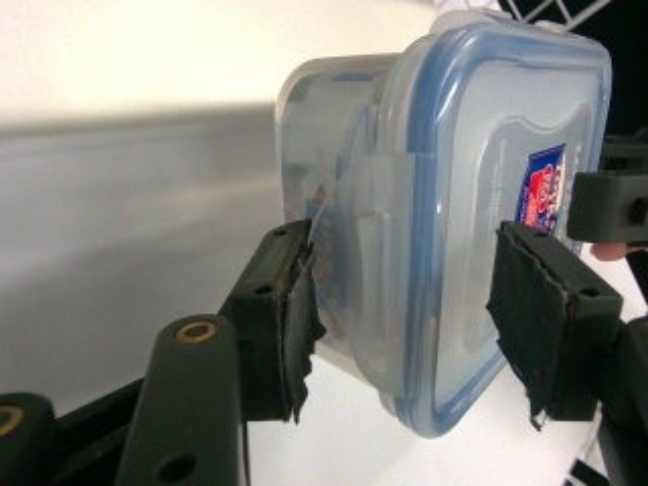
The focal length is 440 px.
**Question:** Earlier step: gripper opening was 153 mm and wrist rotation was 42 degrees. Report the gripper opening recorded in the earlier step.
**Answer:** The gripper opening was 153 mm.

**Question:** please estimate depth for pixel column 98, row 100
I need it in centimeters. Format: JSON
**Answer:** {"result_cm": 15.2}

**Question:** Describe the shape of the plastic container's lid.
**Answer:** The lid is a rectangle with rounded corners.

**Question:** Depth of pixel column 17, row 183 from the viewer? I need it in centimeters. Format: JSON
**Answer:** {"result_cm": 14.2}

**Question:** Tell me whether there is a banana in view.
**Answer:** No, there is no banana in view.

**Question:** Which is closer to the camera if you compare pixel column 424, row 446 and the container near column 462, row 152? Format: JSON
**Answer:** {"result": "container near column 462, row 152"}

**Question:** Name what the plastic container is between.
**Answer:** The two black gripper jaws.

